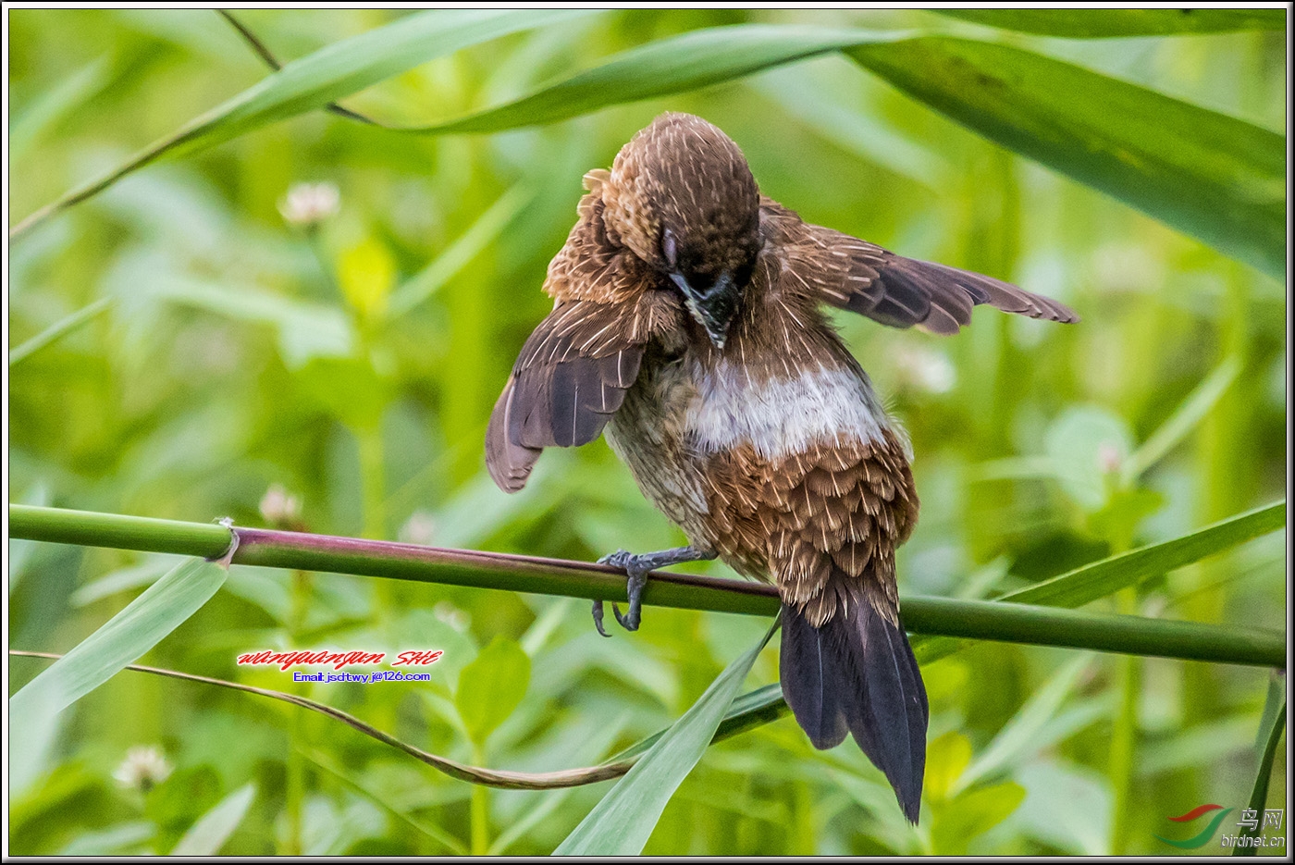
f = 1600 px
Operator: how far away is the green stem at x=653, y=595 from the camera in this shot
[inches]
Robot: 8.6 inches
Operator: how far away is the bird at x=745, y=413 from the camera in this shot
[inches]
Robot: 9.3 inches
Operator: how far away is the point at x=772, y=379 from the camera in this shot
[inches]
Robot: 9.3 inches
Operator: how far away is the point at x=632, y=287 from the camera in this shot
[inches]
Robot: 9.5 inches
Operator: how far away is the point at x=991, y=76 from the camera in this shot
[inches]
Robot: 9.7 inches
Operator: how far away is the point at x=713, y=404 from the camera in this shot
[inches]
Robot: 9.4 inches
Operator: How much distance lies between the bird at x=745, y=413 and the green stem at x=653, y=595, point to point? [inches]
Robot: 1.3 inches
